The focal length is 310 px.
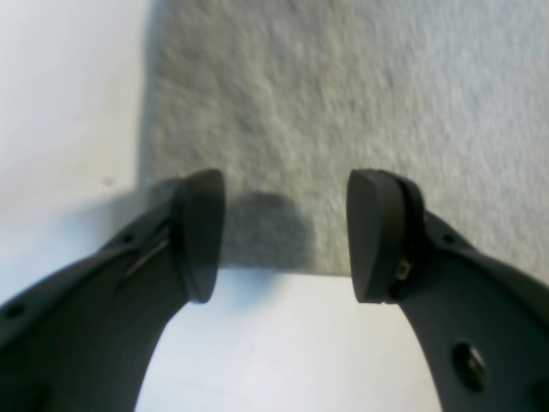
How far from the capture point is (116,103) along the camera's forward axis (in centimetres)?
12.0

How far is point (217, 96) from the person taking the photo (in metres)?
0.13

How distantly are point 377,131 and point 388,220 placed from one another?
8.3 centimetres

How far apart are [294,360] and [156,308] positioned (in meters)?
0.07

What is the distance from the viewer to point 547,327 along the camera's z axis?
4.8 centimetres

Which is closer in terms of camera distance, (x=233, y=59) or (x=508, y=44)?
(x=233, y=59)

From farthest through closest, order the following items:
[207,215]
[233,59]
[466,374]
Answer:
[233,59]
[207,215]
[466,374]

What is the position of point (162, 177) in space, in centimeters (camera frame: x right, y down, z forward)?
(-4.2, -1.1, 12.1)

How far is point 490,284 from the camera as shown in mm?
59

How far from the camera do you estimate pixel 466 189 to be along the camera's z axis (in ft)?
0.53

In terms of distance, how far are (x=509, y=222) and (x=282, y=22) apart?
162mm

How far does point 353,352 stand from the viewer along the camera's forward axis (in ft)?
0.43

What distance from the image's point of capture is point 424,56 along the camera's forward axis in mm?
164

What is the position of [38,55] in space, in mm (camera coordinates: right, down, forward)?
(-84, -53, 115)

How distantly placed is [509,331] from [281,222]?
0.288 ft

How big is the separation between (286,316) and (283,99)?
0.09 meters

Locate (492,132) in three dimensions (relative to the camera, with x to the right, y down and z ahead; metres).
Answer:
(0.126, -0.042, 0.171)

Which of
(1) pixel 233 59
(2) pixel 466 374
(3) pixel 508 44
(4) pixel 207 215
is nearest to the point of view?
(2) pixel 466 374

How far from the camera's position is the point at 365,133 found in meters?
0.15

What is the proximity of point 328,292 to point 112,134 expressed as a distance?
0.10 metres

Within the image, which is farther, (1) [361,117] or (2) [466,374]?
(1) [361,117]

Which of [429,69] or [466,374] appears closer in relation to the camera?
[466,374]

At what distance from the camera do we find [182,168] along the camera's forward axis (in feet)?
0.40
